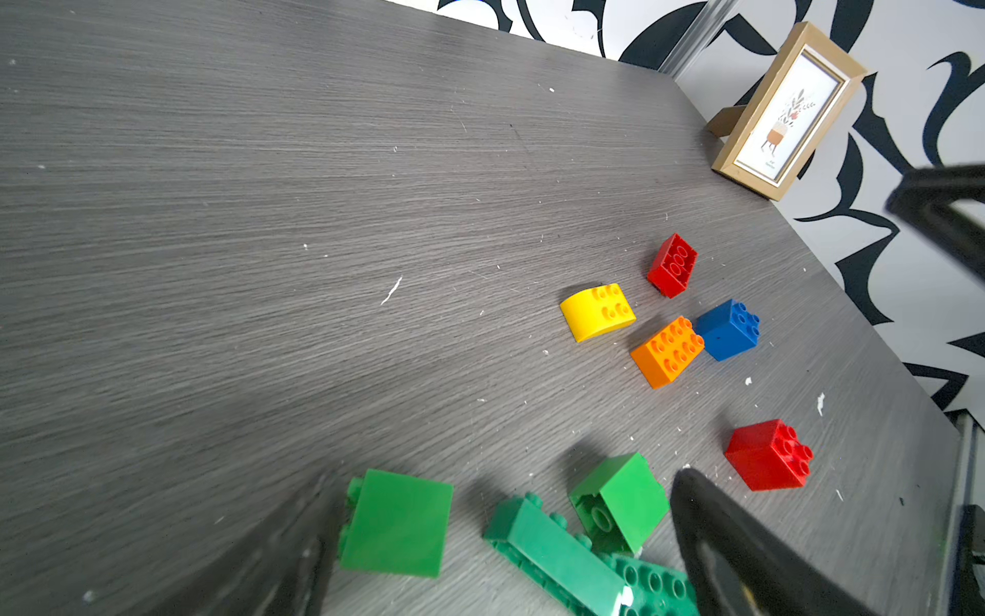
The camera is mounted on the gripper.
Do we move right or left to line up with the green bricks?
Left

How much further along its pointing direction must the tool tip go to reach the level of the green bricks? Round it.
2 cm

